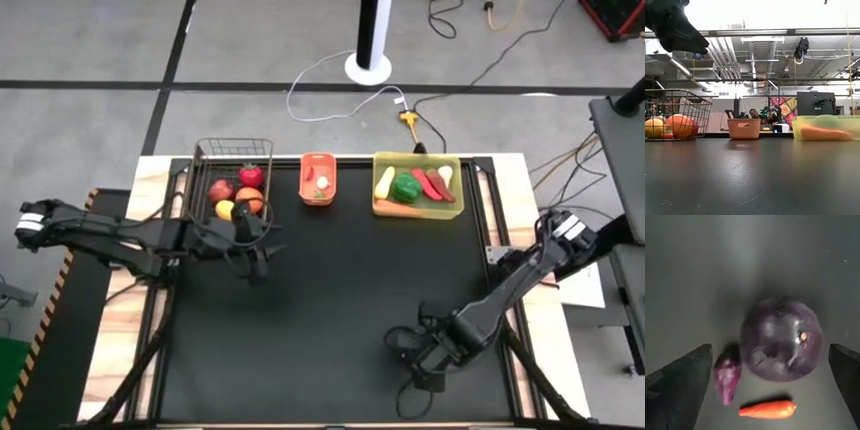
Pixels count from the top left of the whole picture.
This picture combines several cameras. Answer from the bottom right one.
Quick check: fingertips to the little red chilli at pixel (768,409), along the approach axis, how far? No need to be exact. Answer: 5 cm
What is the depth value of the round purple vegetable at pixel (781,339)? No need to be exact. Answer: 13 cm
How should the TCP move vertically in its camera image, up or down, to point straight at the little red chilli at pixel (768,409)? Answer: down
